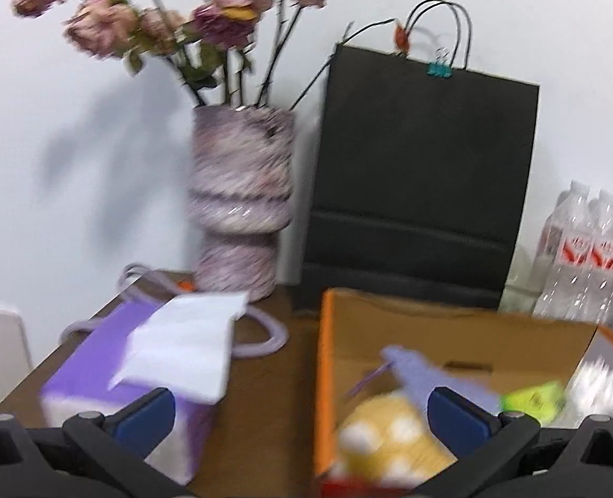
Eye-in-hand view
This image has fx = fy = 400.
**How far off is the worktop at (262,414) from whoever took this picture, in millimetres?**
Depth: 300 mm.

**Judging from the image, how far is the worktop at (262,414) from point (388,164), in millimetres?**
Straight line: 302 mm.

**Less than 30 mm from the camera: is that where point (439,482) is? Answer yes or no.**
no

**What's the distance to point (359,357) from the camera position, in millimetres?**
The depth is 393 mm.

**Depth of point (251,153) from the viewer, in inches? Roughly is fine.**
The depth is 17 in.

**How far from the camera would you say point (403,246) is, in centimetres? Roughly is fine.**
46 cm or so.

